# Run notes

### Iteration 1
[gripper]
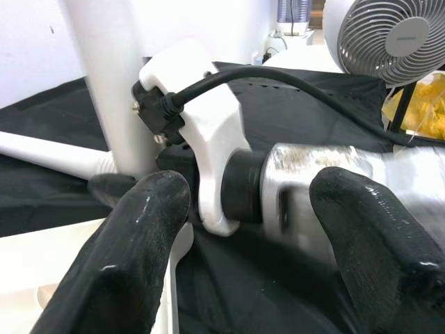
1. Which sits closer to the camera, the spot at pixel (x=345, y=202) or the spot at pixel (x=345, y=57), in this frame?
the spot at pixel (x=345, y=202)

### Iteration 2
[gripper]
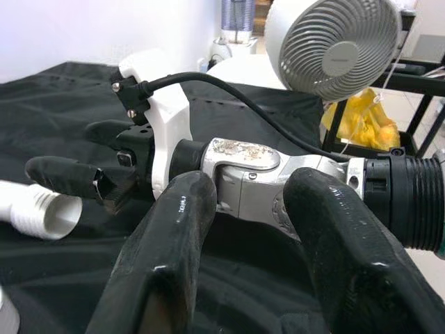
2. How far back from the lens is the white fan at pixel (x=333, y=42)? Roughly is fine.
20 inches
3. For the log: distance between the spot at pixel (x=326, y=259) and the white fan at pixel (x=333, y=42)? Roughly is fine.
21 inches
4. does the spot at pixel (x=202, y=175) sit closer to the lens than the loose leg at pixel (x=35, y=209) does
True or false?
true
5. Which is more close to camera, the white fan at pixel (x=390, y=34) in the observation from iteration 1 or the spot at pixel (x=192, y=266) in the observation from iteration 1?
the spot at pixel (x=192, y=266) in the observation from iteration 1
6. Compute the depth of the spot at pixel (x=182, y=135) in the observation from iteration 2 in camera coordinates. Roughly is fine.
8 inches
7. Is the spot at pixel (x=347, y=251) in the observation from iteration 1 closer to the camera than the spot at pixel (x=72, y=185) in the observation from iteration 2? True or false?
true
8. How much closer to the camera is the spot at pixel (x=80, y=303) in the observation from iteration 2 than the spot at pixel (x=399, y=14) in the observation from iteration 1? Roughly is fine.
11 inches
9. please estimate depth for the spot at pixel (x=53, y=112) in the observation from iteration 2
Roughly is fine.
17 inches
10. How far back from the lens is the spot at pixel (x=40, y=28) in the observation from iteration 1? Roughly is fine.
18 inches
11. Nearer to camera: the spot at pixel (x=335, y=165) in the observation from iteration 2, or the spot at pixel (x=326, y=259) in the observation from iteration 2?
the spot at pixel (x=326, y=259) in the observation from iteration 2
